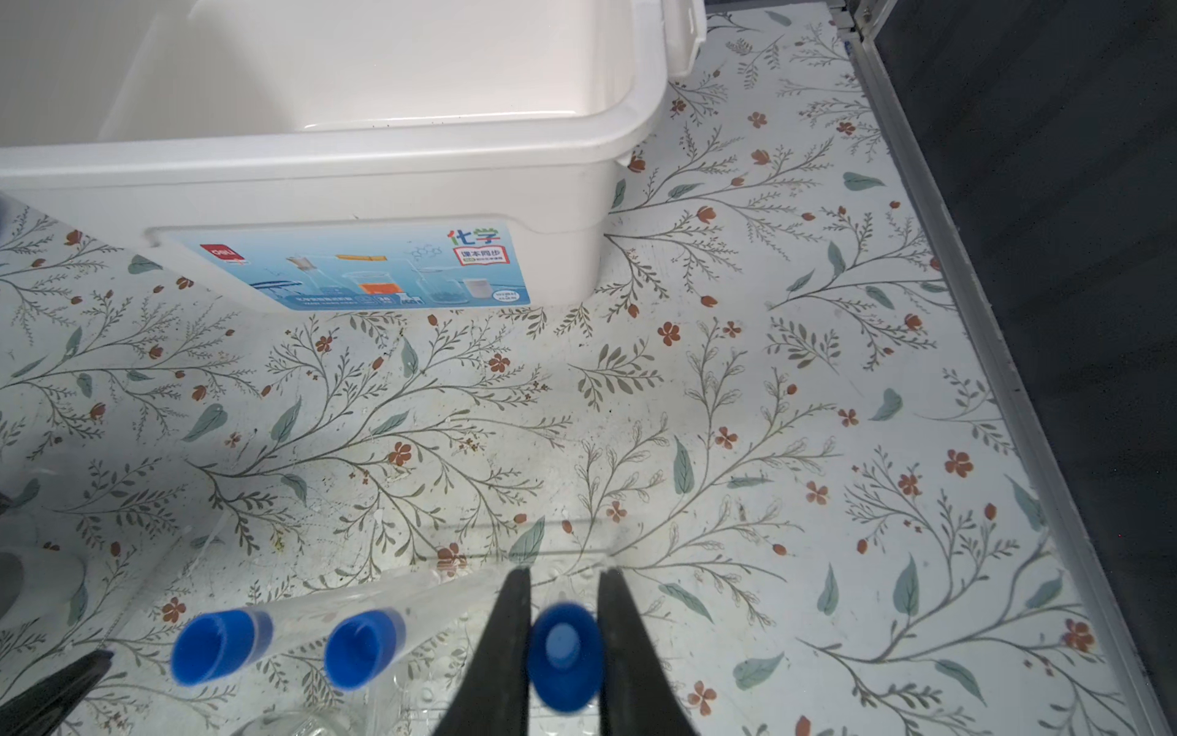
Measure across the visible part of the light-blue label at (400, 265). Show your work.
Real span ~ 17.9 cm
Edge pixels: (223, 269), (517, 263)
Span in pixels = sqrt((517 - 223)**2 + (269 - 263)**2) = 294 px
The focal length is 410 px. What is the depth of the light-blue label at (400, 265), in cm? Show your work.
Distance from the camera = focal length * real span / span in pixels = 410 * 17.9 / 294 = 25.0 cm
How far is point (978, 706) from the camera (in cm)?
22.4
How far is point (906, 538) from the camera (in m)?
0.252
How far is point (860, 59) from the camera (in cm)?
41.0
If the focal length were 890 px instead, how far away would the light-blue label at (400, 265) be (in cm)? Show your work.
Distance from the camera = focal length * real span / span in pixels = 890 * 17.9 / 294 = 54.2 cm
